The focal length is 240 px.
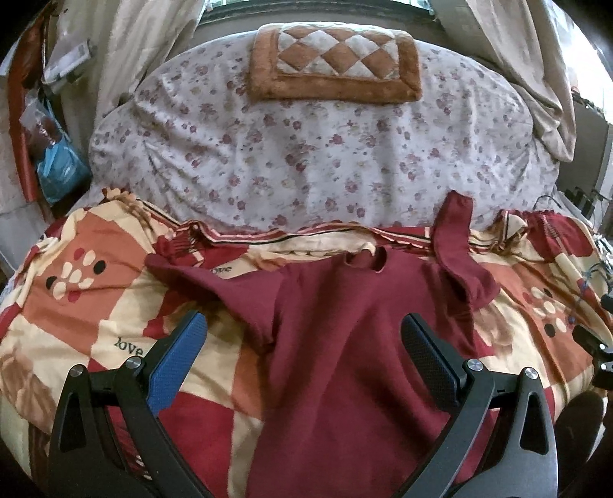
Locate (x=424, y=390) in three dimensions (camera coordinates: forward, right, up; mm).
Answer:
(225, 148, -172)

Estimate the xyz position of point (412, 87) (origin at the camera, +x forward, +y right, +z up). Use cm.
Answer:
(41.1, 25.4, 38.1)

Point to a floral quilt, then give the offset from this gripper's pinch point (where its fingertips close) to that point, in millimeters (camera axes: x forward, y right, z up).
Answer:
(307, 153), offset (354, 8, 246)

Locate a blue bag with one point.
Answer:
(58,169)

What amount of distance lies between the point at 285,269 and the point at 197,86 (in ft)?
1.630

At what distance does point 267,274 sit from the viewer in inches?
14.13

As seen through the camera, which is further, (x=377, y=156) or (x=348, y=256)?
(x=377, y=156)

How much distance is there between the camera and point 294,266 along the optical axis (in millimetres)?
427

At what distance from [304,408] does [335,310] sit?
0.139 metres

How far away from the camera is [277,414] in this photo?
0.217m

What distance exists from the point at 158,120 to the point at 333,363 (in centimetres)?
65.8

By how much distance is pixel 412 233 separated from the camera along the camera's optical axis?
0.499 m

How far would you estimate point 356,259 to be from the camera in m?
0.405

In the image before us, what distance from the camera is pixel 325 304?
324mm

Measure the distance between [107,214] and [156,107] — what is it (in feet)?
0.996

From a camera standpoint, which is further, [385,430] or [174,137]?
[174,137]

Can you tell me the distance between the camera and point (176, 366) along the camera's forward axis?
7.6cm

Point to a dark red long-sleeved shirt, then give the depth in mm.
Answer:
(337, 345), 277 mm

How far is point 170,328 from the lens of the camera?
317 mm

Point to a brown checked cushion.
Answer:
[337, 61]

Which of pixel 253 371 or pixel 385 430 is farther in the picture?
pixel 253 371
